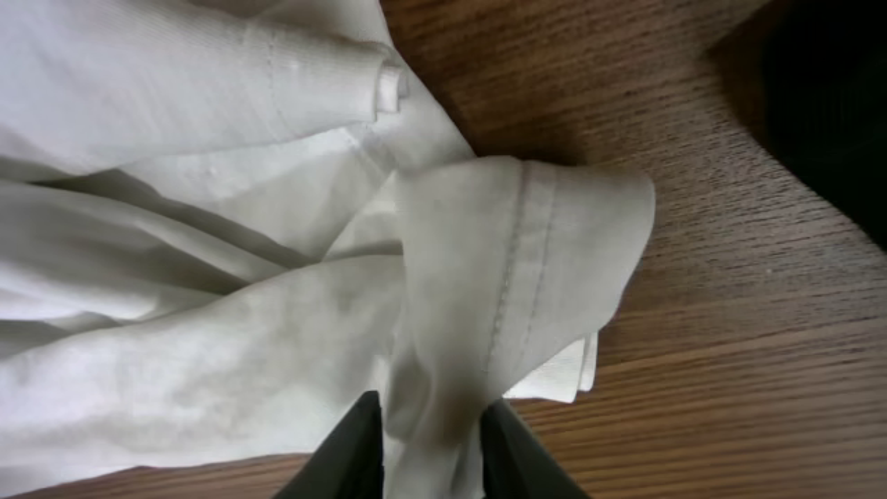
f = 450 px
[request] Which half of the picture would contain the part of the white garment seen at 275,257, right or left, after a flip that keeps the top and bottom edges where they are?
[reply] Right
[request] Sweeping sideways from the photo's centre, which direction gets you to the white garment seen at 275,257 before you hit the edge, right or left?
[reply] Left
